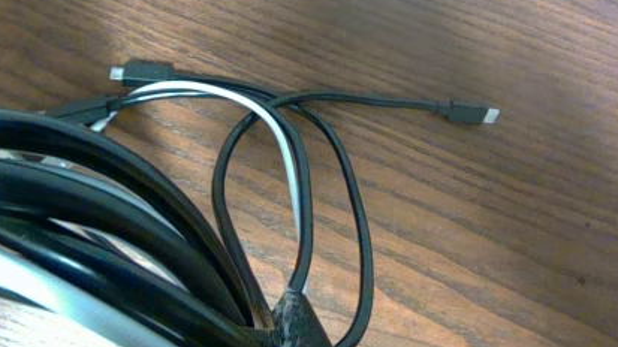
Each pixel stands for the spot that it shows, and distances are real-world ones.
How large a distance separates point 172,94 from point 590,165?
0.700 ft

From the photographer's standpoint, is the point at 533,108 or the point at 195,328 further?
the point at 533,108

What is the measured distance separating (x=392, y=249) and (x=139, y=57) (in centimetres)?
15.0

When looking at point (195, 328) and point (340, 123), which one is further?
point (340, 123)

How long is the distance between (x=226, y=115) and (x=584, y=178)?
0.184m

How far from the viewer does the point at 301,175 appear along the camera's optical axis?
0.753 ft

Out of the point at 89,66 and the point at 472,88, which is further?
the point at 472,88

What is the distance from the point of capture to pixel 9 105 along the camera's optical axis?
8.01 inches

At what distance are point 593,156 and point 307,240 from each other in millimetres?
157

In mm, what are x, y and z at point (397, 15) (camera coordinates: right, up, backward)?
(44, 80, -253)

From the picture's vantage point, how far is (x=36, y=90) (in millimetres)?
207

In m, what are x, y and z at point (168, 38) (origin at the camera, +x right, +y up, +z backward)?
(-0.067, 0.064, -0.224)

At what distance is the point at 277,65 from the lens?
23.5 centimetres

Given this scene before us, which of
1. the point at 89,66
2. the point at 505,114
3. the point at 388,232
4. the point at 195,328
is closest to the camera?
the point at 195,328

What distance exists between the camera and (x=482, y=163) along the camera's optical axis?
25.3cm

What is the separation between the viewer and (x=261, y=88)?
9.09 inches

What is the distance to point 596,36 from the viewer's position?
278 mm

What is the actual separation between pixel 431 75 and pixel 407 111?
0.023 meters

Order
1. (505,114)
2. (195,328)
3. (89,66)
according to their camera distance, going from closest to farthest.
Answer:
(195,328), (89,66), (505,114)

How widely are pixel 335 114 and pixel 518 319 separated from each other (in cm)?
13.2

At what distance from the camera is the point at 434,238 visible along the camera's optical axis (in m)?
0.243

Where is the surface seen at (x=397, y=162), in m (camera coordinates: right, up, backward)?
(0.042, 0.005, -0.243)

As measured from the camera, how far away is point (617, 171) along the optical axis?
270mm
